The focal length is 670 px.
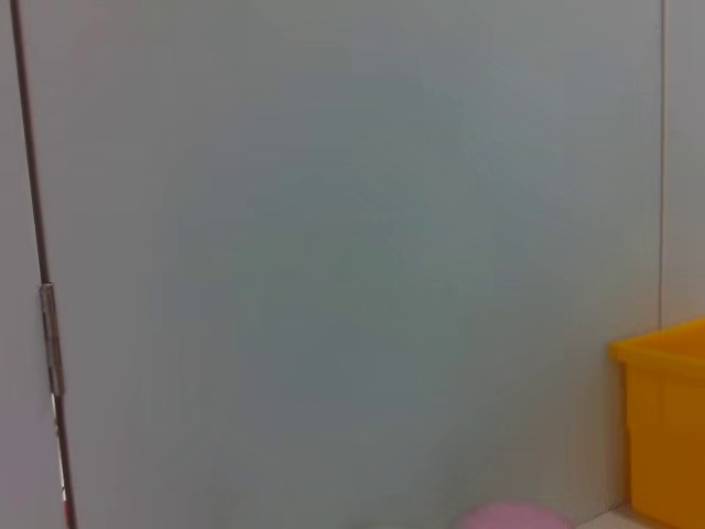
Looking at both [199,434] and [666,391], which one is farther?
[666,391]

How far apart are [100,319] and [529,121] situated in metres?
0.26

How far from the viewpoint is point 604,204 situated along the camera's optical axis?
436 mm

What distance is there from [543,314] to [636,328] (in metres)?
0.10

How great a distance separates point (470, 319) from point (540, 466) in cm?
11.7

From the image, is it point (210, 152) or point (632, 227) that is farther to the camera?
point (632, 227)

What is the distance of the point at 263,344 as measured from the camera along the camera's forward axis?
1.022 ft

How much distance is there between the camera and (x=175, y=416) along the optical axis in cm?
29.2

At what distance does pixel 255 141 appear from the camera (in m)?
0.30

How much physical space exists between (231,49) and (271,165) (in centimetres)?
5.2

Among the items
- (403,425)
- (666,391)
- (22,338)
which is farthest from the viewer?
(666,391)

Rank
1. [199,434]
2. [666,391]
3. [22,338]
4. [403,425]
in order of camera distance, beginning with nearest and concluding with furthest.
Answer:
1. [22,338]
2. [199,434]
3. [403,425]
4. [666,391]

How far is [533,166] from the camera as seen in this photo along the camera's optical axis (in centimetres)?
39.7

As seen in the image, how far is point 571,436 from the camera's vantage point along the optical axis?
438 mm

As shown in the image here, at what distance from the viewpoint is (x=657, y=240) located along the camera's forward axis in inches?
18.55

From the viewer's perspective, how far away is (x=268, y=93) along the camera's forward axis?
0.987 feet

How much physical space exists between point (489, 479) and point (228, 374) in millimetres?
187

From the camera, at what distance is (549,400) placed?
1.389ft

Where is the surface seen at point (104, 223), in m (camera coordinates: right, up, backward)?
(-0.096, 0.018, -0.269)

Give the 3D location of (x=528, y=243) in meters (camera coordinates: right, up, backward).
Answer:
(0.109, 0.015, -0.401)

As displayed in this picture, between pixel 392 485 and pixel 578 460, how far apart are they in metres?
0.15

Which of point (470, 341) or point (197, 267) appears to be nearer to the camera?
point (197, 267)

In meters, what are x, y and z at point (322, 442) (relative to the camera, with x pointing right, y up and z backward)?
(-0.011, -0.087, -0.334)
